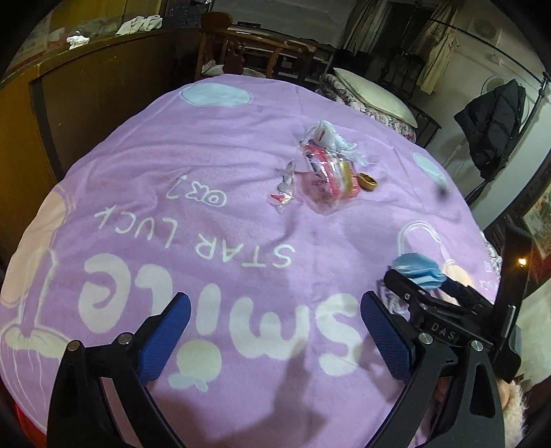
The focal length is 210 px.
### At what distance from the camera does the surface at x=220, y=373 appear, in m? Roughly is fine. Just the number.
0.12

### At what distance from the camera does the surface at x=439, y=303 appear, in m? Roughly is fine. Just the number.
0.12

### At what distance from the camera does the surface at x=284, y=309 appear, in m? Roughly is fine. Just the number.
0.16

### At what distance from the camera does the surface at x=151, y=274 appear, in m? Roughly is fine. Just the number.
0.14

### At what distance from the camera does the surface at x=368, y=72 appear, in m? Roughly is fine. Just the number.
1.84

